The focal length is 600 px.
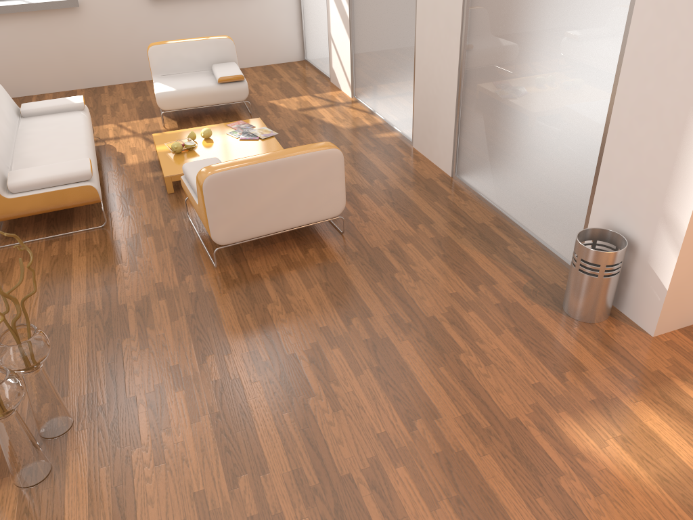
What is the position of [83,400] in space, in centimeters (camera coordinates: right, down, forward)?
(-126, 67, 287)

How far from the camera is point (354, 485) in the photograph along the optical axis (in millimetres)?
2418

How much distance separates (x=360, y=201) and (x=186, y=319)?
5.60 feet

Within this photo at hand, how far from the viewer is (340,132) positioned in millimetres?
5746

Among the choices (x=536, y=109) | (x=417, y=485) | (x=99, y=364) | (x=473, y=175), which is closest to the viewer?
(x=417, y=485)

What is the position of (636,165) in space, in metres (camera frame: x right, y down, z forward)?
(1.43, -0.47, 2.97)

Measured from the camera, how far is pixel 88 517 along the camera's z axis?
2.34m

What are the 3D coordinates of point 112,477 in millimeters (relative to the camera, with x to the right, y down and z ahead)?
(-972, 901, 2494)

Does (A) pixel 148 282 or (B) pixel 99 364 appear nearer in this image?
(B) pixel 99 364

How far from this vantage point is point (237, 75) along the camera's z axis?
19.7ft

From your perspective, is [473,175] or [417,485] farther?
[473,175]

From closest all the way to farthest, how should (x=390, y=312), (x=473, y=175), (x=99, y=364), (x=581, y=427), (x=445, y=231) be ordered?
(x=581, y=427) → (x=99, y=364) → (x=390, y=312) → (x=445, y=231) → (x=473, y=175)

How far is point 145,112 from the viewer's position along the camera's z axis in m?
6.45

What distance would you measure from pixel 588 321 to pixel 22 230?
3.83 meters

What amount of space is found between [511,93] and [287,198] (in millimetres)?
1586

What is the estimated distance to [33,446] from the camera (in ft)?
7.94

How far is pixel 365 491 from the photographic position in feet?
7.85

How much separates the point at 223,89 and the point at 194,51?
705 millimetres

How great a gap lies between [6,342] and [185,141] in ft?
9.85

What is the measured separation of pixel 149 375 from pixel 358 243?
162cm

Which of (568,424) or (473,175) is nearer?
(568,424)

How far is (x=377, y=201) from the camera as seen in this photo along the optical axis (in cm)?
451

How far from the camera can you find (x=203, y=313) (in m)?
3.41
